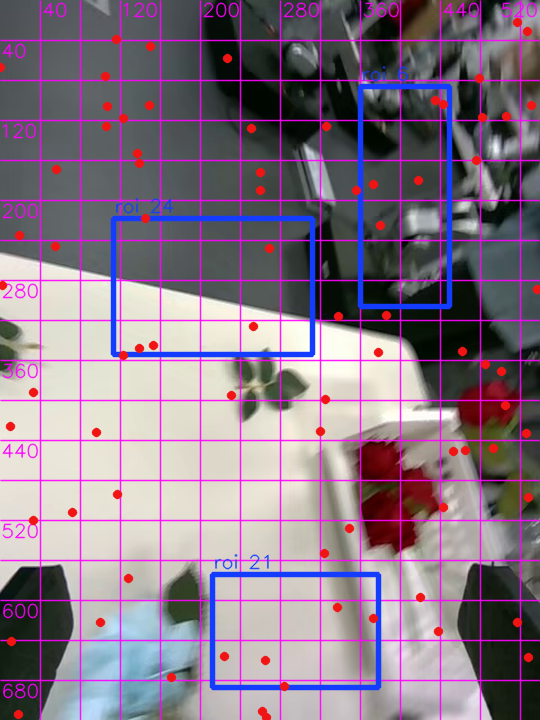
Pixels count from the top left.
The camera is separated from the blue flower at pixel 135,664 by 337 mm.
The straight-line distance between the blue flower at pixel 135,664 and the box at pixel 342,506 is 354 mm.
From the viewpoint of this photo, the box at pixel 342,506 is 622 mm away.
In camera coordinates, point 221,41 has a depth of 2335 mm.
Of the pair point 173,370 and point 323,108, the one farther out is point 323,108.
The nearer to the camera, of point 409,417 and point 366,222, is point 409,417.
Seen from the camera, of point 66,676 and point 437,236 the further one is point 437,236.
